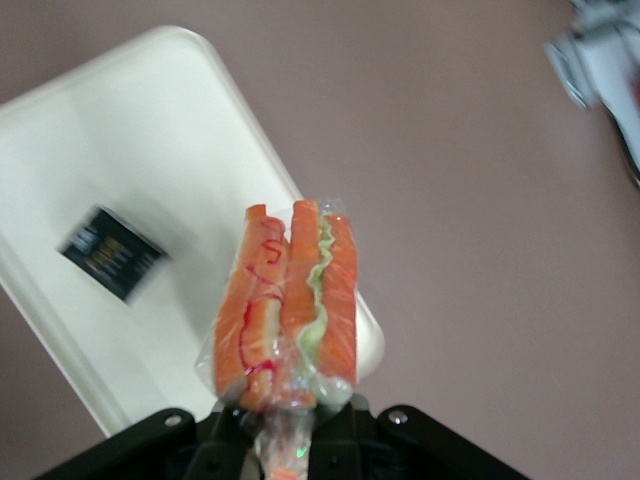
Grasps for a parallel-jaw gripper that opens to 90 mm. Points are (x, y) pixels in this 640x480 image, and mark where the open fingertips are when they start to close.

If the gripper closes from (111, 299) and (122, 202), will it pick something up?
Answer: Yes

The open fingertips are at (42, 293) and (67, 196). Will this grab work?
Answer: No

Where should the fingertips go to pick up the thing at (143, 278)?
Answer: [[94, 285], [148, 219]]

